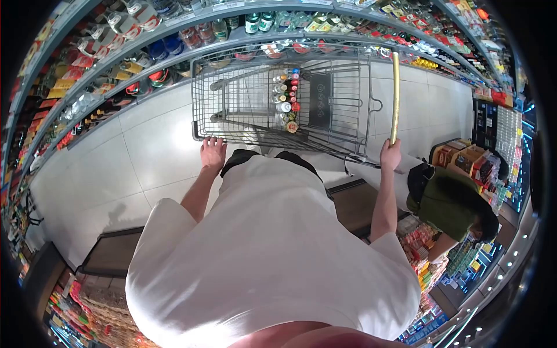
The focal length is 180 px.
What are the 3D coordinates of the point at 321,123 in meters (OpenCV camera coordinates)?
(0.257, -0.266, 0.850)

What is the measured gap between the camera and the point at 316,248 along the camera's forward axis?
239 mm

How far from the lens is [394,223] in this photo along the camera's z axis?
41.0cm

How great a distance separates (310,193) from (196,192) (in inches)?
12.65

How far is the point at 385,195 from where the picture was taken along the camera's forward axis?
478mm

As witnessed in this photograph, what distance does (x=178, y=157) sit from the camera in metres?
1.29

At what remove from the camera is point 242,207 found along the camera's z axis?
1.018 feet

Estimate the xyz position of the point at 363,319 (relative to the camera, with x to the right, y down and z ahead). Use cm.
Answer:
(10.8, 16.7, 13.5)

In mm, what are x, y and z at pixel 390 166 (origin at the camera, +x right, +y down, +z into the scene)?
(432, -34, 539)

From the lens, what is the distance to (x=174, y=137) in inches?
49.13

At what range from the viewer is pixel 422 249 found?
755mm

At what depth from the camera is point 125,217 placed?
1362 mm

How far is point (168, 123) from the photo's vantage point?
3.996ft

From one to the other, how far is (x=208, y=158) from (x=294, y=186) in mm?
352

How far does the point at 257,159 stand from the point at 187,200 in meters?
0.26

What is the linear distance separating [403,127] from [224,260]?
202.0 cm

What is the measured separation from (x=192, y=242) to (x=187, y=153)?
1.25m
